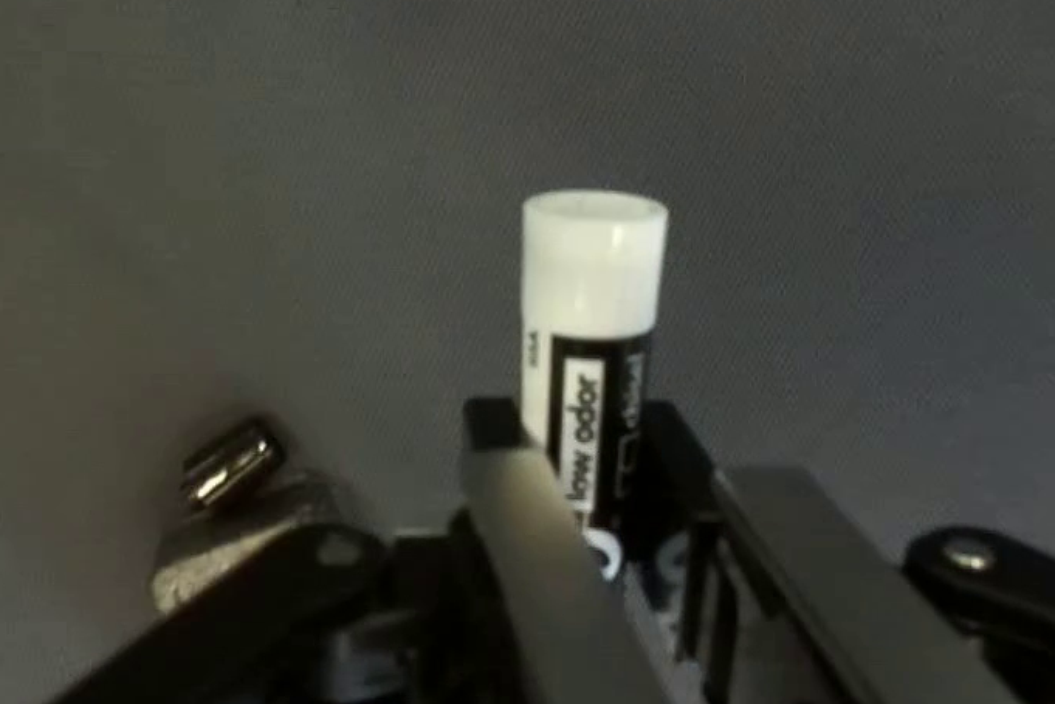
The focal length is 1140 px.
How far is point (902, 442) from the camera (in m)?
0.318
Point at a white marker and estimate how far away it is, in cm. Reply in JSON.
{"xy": [594, 231], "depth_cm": 14.0}
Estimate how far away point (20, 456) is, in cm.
31.5
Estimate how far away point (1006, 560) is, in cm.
11.9
